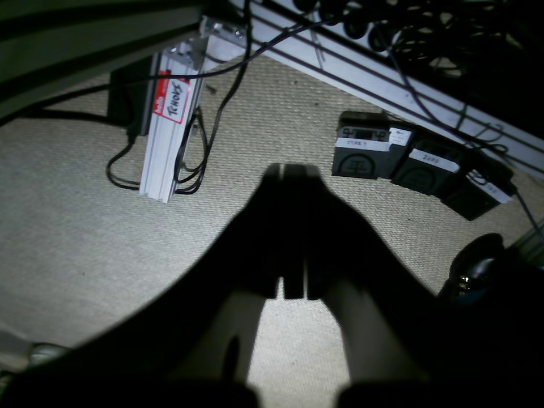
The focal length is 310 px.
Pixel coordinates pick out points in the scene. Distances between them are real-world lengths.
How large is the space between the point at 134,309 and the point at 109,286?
11.4cm

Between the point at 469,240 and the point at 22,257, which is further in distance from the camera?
the point at 22,257

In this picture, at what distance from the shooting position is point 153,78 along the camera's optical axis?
0.449m

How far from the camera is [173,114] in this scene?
1.781 ft

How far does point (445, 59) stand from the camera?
45.3 cm

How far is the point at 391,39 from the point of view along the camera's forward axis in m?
0.446

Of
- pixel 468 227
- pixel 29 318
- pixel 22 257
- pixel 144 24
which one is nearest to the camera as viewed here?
pixel 144 24

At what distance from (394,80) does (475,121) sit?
0.505ft

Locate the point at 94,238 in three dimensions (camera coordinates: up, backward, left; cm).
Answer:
(-9.0, -84.8, 45.5)

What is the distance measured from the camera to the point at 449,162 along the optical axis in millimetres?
551

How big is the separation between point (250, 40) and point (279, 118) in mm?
162

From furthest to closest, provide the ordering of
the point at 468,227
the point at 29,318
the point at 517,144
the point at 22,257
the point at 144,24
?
the point at 29,318
the point at 22,257
the point at 468,227
the point at 517,144
the point at 144,24

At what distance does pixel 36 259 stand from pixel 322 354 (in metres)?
0.891

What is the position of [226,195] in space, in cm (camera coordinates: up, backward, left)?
(2.0, -71.1, 9.9)

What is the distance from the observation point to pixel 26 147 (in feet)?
2.359

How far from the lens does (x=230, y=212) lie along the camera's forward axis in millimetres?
741

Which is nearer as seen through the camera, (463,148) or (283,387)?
(463,148)

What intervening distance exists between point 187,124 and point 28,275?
2.533 feet

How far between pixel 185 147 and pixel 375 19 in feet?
1.302

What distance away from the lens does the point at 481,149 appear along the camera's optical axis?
1.659 feet

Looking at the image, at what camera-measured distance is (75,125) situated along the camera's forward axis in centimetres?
67.0

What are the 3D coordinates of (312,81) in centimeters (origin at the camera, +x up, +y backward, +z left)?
(21.6, -54.6, -7.3)
